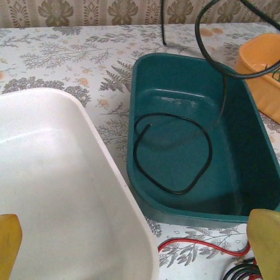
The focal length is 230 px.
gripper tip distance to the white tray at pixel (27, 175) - 20.7 cm
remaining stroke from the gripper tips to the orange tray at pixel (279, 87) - 26.5 cm
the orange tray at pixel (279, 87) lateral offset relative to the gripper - right 21.9 cm
